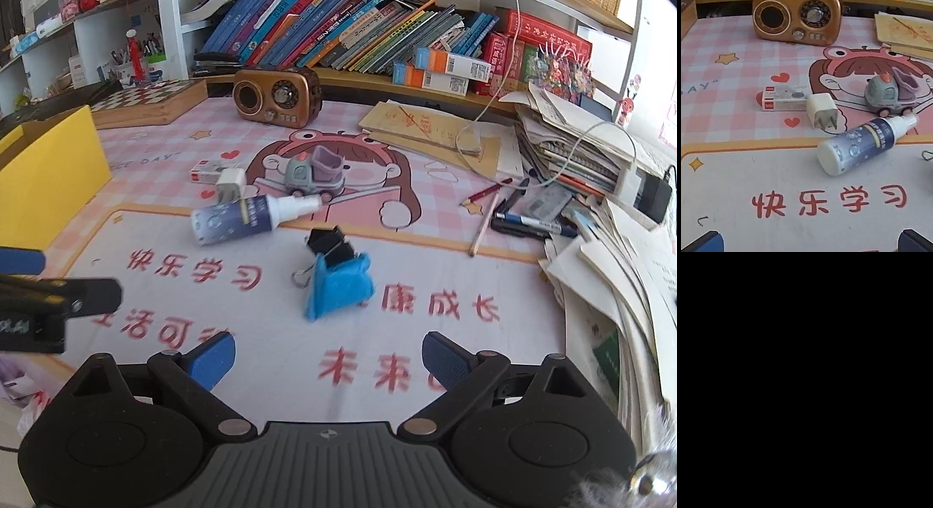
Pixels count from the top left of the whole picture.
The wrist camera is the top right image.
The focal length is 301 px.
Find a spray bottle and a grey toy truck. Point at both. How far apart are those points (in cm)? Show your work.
Spray bottle: at (861, 143), depth ≈ 26.5 cm
Grey toy truck: at (886, 95), depth ≈ 31.8 cm
Gap in the image plane ≈ 6.8 cm
Depth gap = 31.8 − 26.5 = 5.3 cm
Total distance = √(gap in the image plane² + depth gap²) = √(6.8² + 5.3²) = 8.6 cm
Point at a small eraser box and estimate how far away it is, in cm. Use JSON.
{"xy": [781, 99], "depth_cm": 32.5}
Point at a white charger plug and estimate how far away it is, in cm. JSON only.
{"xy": [821, 111], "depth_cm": 30.2}
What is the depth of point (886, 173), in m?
0.282
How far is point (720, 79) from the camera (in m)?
0.377
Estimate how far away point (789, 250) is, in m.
0.225
